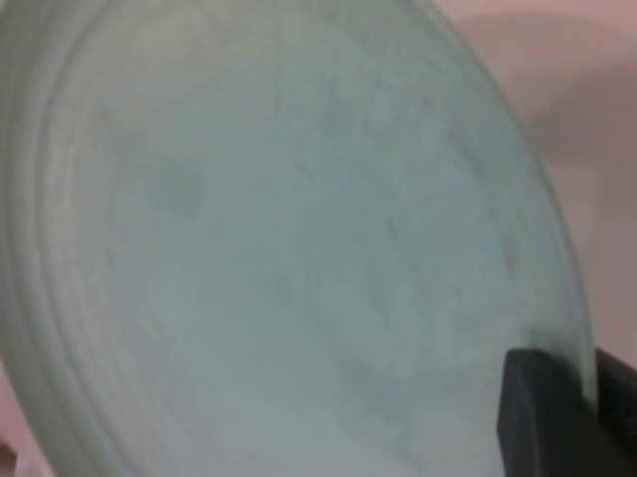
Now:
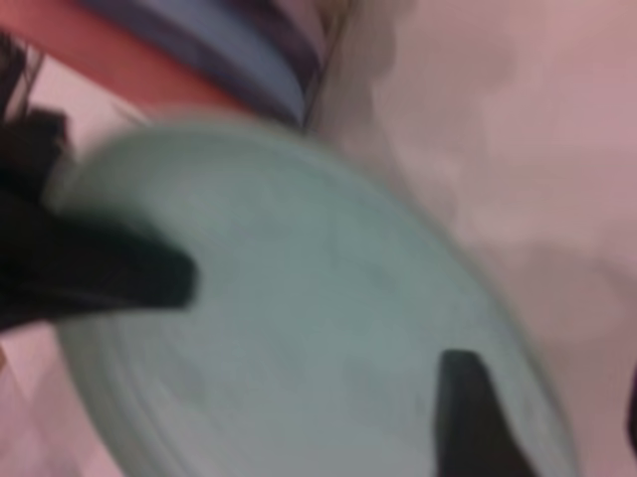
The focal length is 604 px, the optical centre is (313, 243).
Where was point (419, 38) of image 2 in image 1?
out of view
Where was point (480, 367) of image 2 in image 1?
on the gripper
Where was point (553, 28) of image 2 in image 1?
out of view
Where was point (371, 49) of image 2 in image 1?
out of view
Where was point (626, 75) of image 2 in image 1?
out of view
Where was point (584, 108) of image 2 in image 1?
out of view
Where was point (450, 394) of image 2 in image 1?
on the gripper
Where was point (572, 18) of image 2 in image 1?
out of view
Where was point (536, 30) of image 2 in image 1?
out of view
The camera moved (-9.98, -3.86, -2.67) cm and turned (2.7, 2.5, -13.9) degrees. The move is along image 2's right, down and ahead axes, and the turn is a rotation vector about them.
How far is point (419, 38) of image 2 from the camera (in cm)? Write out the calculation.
Same point in image 1: out of view, so can't triangulate
Estimated depth ~ 37.7 cm
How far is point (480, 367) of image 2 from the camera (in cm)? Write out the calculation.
Same point in image 1: it moves with the camera, so can't triangulate
Estimated depth ~ 11.4 cm
